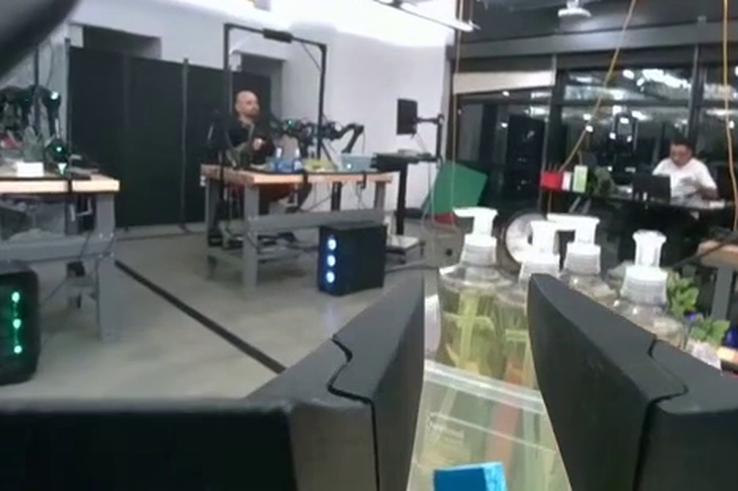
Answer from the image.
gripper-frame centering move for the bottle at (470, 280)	right 1.7 cm, down 13.0 cm
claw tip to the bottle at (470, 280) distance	29.0 cm
